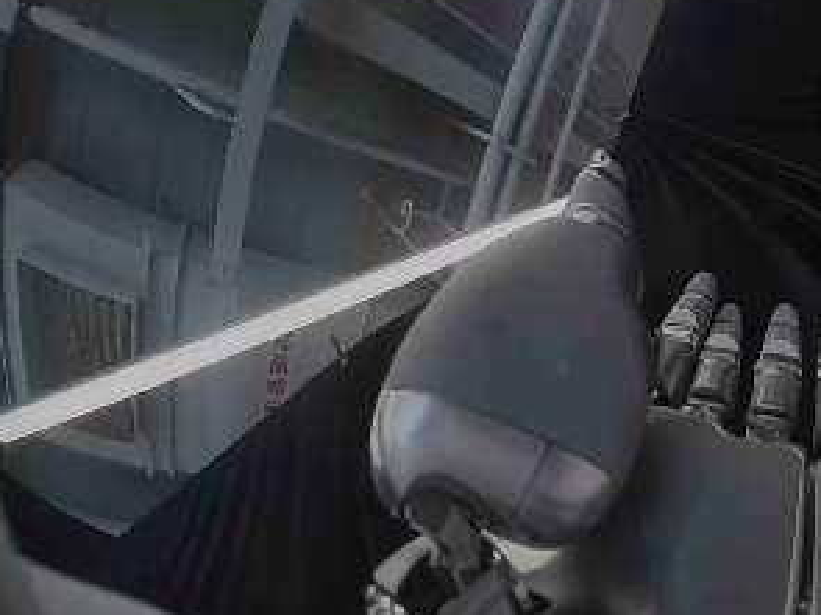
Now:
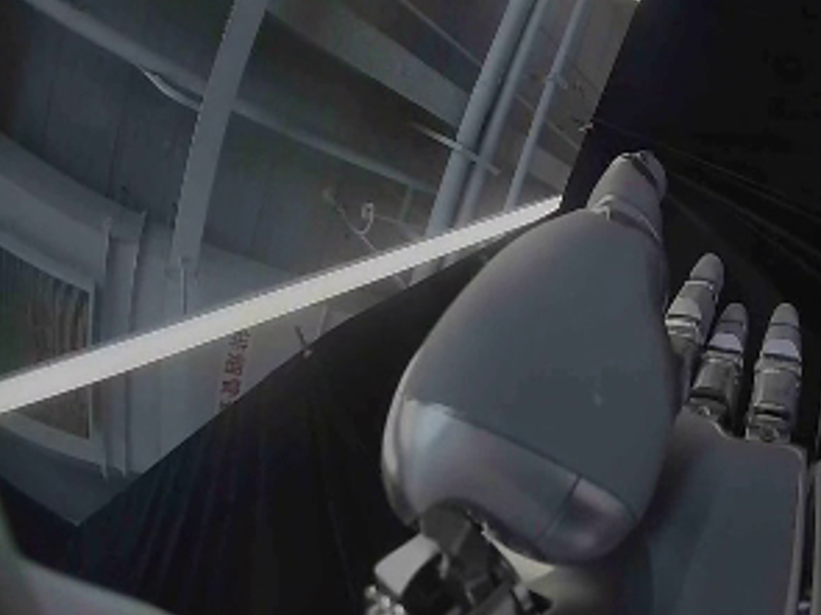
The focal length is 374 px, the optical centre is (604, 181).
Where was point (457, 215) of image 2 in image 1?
[495, 209]
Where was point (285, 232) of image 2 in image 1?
[325, 234]
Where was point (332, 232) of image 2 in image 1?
[372, 231]
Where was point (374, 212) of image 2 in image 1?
[413, 210]
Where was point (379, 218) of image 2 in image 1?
[419, 215]
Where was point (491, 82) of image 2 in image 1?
[525, 72]
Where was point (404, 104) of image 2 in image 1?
[439, 100]
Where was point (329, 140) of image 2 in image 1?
[365, 141]
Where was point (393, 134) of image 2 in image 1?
[429, 131]
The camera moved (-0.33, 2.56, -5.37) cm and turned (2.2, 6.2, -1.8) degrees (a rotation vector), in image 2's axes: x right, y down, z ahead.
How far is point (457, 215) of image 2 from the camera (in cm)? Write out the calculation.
In image 1: (495, 209)
Lens distortion: small
With the camera's turn undone = (495, 209) rotated by (-2.2, -6.2, 1.8) degrees = (448, 221)
Disparity in x = 448 − 457 = -9 px, too small to triangulate
Depth by eye ≈ 224.1 cm
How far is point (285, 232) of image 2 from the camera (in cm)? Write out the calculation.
In image 1: (325, 234)
Lens distortion: too large to triangulate
Depth by eye ≈ 187.7 cm
